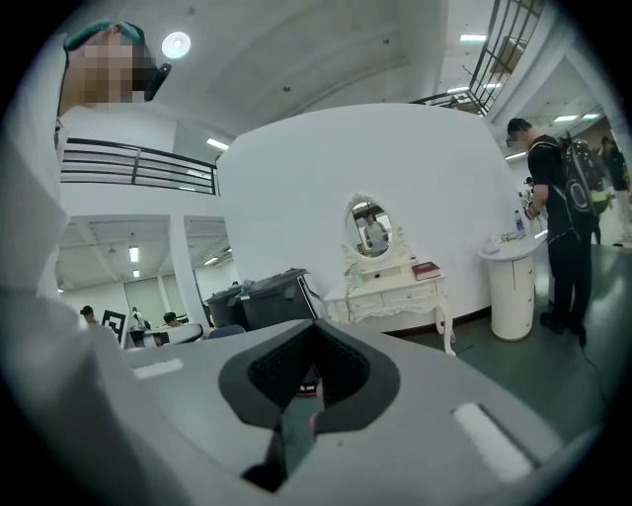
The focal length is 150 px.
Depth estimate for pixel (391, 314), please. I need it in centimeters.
about 102.8 cm
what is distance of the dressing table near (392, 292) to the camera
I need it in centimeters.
about 102.0 cm
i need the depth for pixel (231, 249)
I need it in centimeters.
about 249.8 cm
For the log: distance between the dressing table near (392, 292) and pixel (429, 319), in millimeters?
about 748 mm
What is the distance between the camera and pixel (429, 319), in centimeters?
about 123.1 cm
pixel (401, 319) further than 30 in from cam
yes
